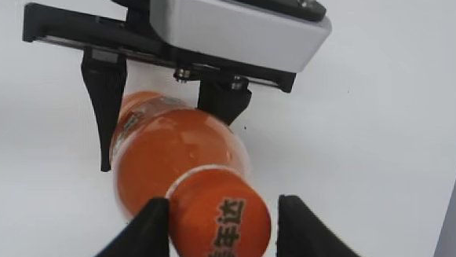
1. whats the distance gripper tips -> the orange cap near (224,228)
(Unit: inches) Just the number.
0.4
